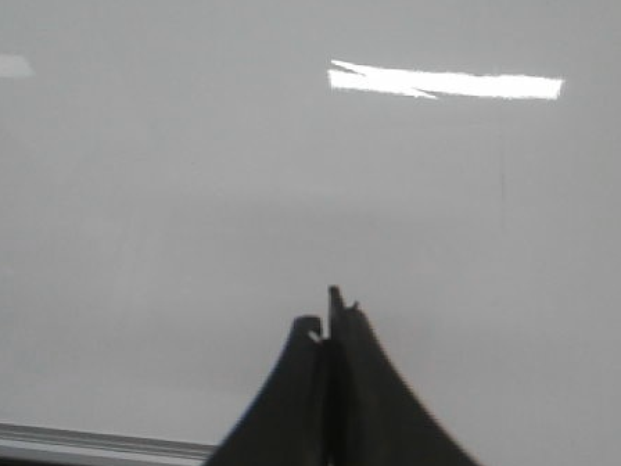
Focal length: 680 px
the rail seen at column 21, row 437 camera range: 390 mm.
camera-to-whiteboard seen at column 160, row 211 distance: 361 mm.
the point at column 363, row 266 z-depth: 355 mm.
